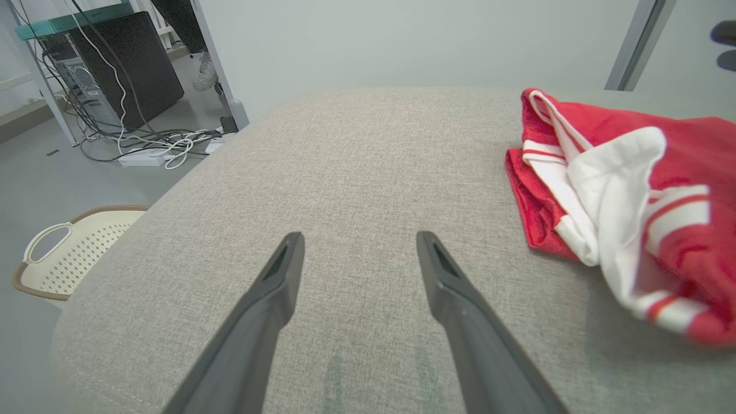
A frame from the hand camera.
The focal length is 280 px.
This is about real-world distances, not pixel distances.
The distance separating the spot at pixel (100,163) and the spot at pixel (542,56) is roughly 65 in.
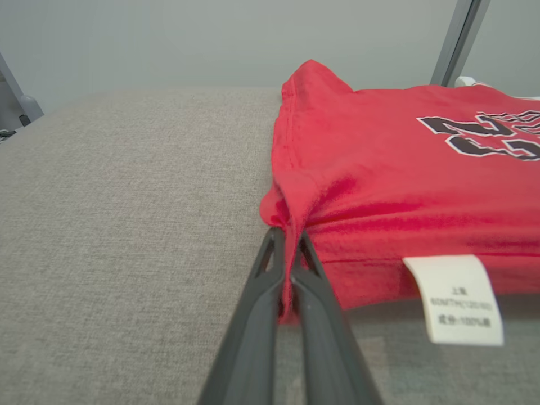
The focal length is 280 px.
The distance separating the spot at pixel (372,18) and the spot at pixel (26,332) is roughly 26 in.
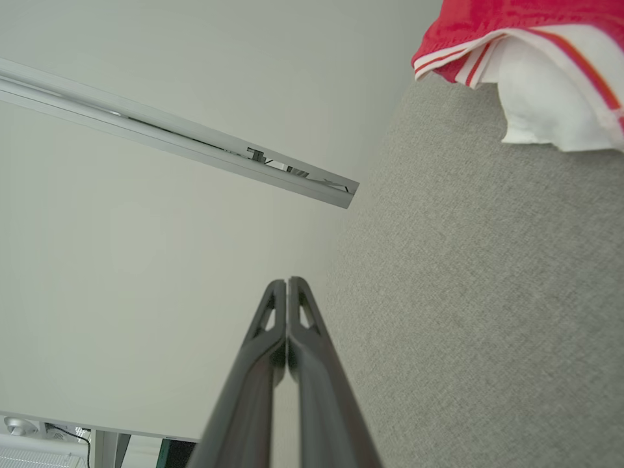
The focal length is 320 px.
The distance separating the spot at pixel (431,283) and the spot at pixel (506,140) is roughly 4 in.
